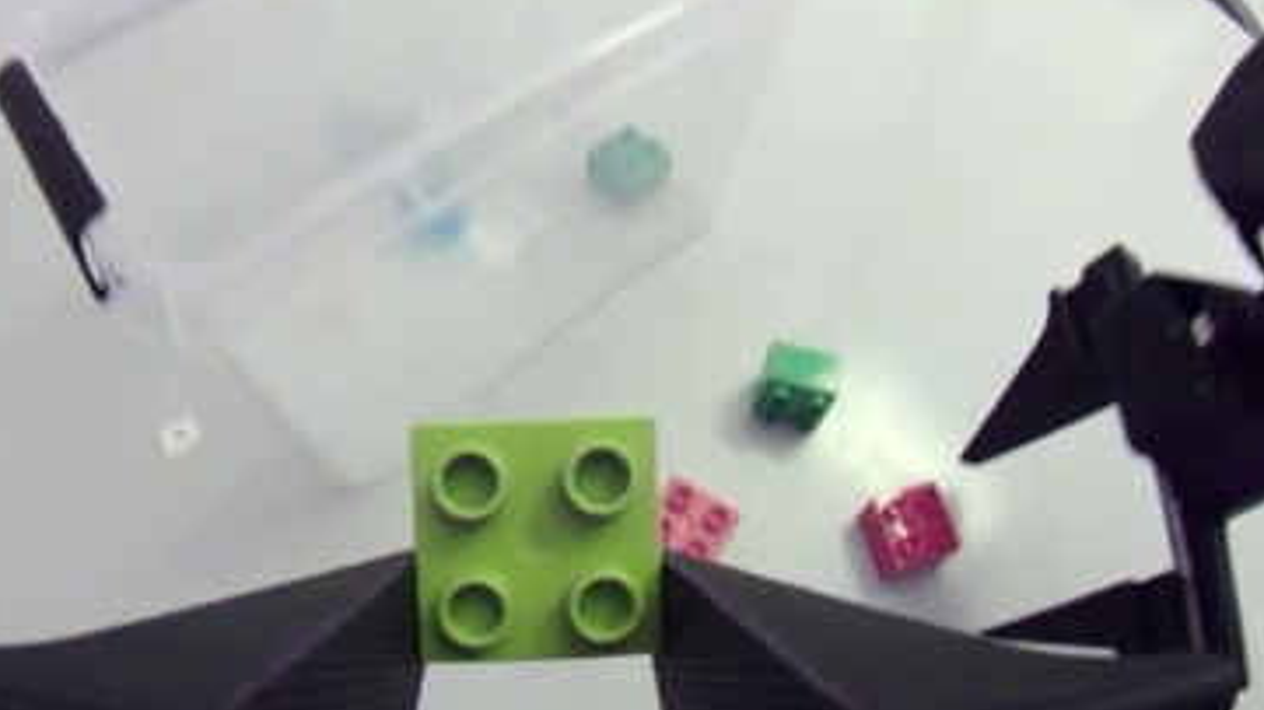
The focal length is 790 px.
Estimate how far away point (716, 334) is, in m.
0.36
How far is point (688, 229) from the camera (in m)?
0.38
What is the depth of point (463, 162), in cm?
18.7
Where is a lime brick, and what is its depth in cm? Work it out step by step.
Pixel: (540, 529)
Edge pixels: (413, 544), (658, 534)
Apparent size = √((658 - 413)² + (544 - 534)²) = 245 px
Real size ≈ 3.2 cm
Depth = focal length · real size / apparent size = 790 · 3.2 / 245 = 10.3 cm
